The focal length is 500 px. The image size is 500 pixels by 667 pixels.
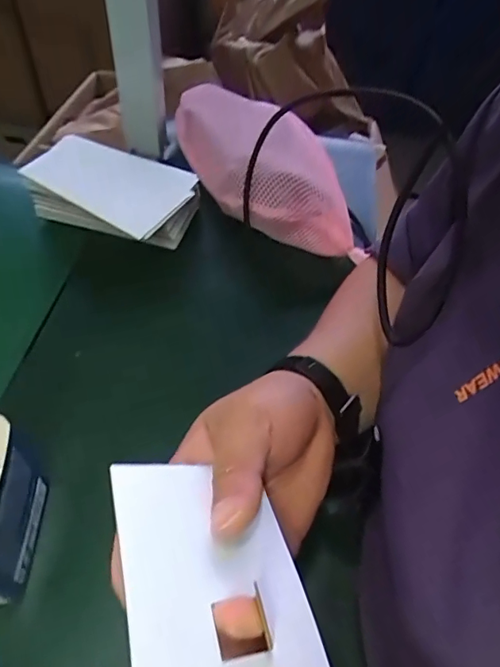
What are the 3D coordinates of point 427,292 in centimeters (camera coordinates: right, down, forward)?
(10.3, -2.4, 28.9)

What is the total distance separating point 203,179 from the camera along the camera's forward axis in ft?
1.669

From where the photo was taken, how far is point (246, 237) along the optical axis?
0.501 meters

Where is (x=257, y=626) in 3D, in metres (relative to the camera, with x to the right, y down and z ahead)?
(0.003, 0.110, 0.188)

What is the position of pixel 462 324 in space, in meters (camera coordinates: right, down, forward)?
(0.111, -0.005, 0.259)

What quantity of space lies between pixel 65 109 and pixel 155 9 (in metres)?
0.702

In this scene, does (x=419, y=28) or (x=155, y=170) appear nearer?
(x=155, y=170)

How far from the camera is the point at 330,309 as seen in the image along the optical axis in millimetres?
399

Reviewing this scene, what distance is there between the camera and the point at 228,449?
0.236 meters

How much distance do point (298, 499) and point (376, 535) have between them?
5.2 cm

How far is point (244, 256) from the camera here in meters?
0.496

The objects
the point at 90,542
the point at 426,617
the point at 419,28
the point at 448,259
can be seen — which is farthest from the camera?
the point at 419,28

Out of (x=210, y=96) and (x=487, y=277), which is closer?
(x=487, y=277)

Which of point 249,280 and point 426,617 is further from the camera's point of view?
point 249,280

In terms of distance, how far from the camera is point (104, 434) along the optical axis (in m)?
0.436

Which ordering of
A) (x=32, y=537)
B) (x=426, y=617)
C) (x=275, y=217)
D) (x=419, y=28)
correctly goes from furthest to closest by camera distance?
(x=419, y=28) → (x=275, y=217) → (x=32, y=537) → (x=426, y=617)

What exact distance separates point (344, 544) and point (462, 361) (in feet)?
0.441

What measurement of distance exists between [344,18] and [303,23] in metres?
0.076

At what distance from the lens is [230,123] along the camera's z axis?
521 millimetres

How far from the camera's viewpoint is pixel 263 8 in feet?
2.928

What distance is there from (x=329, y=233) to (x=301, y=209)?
3.7 centimetres

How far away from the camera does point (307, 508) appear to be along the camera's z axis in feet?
0.910

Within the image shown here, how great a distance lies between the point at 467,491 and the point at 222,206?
377 millimetres
